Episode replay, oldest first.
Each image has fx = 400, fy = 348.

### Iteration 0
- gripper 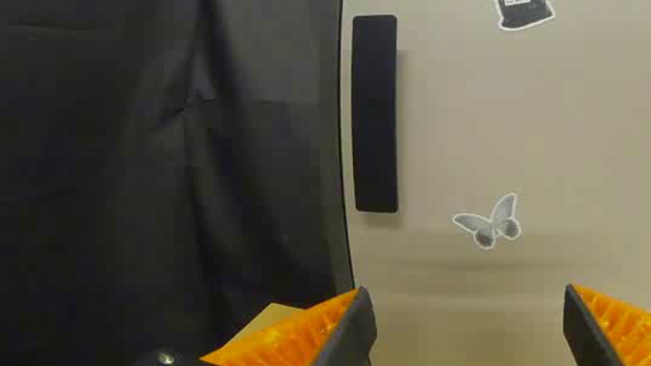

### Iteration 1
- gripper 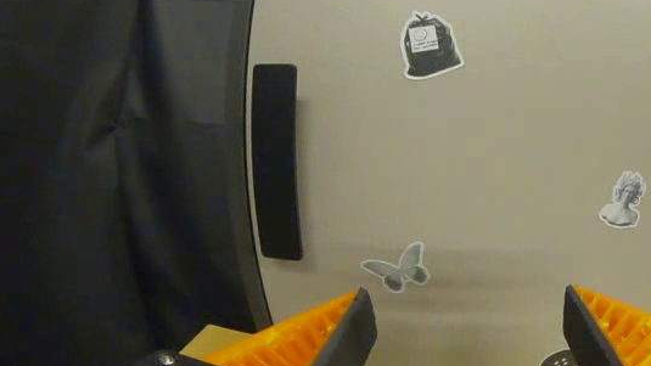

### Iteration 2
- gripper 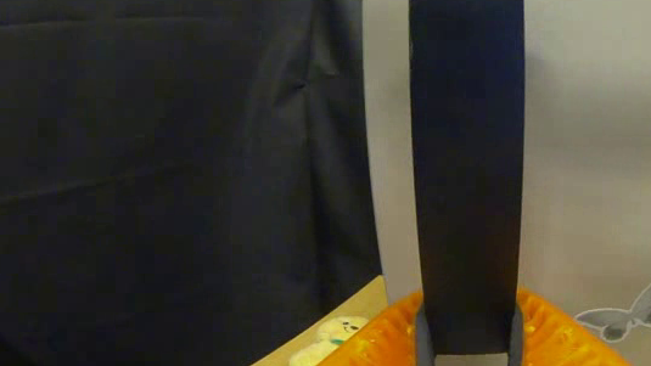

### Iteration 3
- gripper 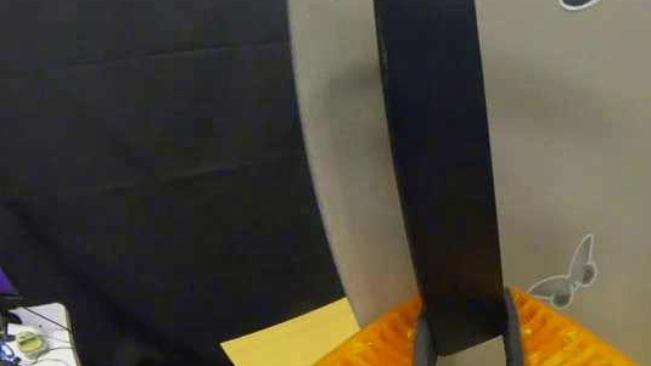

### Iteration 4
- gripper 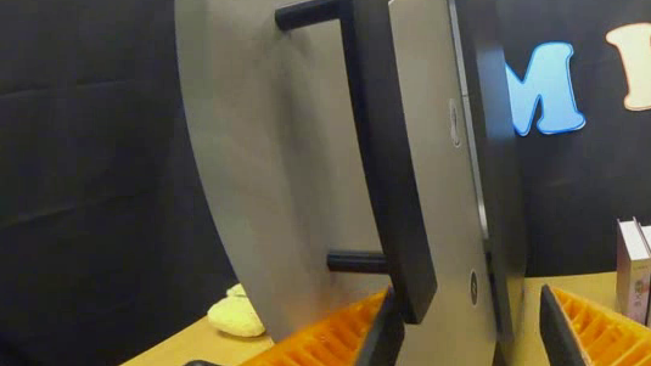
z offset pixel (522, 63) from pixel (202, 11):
800 millimetres
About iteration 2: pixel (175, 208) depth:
889 millimetres
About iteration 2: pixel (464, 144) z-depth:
111 millimetres
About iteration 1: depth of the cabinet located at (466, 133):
280 millimetres
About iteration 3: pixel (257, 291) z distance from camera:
1174 millimetres
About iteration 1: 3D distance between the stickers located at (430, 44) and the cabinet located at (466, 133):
83 millimetres
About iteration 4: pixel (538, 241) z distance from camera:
1004 millimetres
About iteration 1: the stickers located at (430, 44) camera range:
274 millimetres
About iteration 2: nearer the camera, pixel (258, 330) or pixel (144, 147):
Pixel (144, 147)
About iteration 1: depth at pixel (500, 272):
297 millimetres
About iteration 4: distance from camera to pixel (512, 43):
909 millimetres
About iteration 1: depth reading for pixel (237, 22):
322 millimetres
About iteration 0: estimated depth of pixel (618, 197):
241 millimetres
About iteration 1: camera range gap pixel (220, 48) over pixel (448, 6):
732 millimetres
